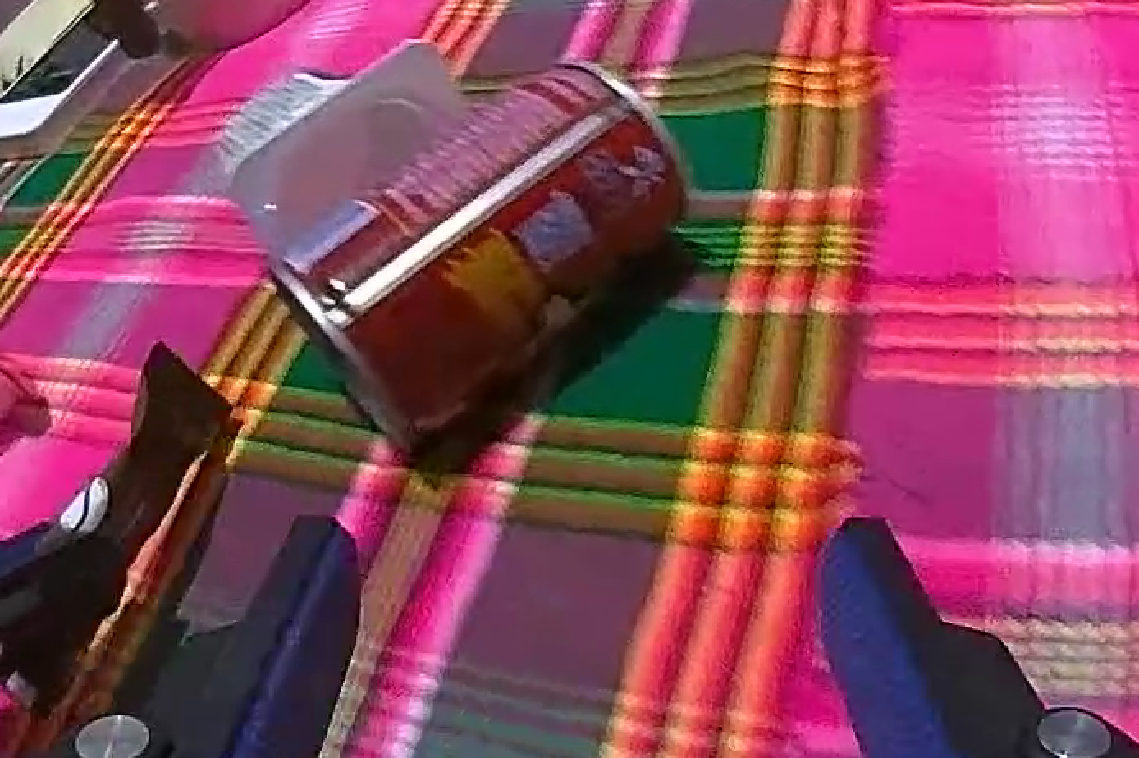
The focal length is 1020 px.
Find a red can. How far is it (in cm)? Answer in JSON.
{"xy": [443, 279], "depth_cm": 19.7}
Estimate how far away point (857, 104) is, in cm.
25.9
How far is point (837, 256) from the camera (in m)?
0.222
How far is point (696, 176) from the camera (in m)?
0.260
